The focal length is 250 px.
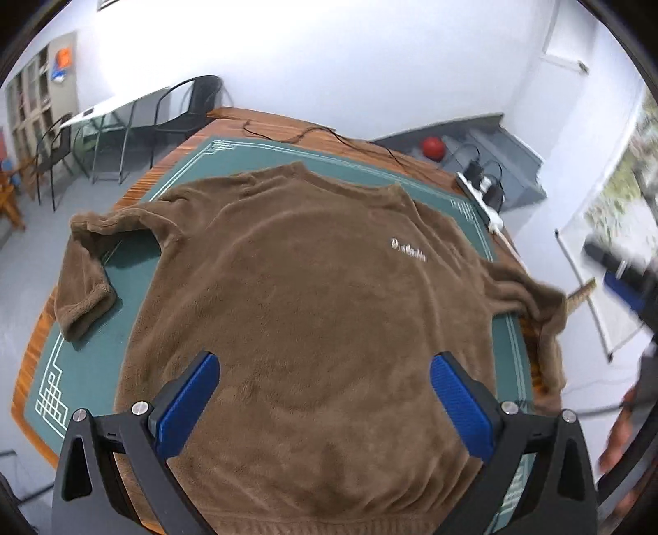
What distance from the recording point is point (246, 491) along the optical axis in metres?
0.16

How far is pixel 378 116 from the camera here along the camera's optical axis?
164.6cm

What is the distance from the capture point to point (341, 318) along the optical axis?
11.82 inches

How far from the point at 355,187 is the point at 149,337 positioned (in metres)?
0.43

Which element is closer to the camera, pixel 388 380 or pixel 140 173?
pixel 388 380

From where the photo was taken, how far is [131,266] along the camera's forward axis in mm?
293

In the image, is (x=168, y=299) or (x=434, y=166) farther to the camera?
(x=434, y=166)

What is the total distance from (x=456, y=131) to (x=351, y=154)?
5.613ft

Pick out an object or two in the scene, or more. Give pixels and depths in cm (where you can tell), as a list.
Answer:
- flat green mat (86, 362)
- fuzzy matt fleece sweater (313, 313): 29.6 cm

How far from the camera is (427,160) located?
1691mm

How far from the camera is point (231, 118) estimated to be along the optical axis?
144.5 centimetres

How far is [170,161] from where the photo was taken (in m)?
0.47

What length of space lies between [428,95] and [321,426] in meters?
2.15

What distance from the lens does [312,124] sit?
150.7 centimetres

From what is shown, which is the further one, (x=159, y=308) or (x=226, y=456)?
(x=159, y=308)

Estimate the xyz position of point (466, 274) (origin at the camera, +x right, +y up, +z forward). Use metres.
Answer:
(0.247, 0.011, 0.387)

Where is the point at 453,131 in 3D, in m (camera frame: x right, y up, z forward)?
(1.082, 1.247, 1.635)

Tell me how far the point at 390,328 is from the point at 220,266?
0.753 ft
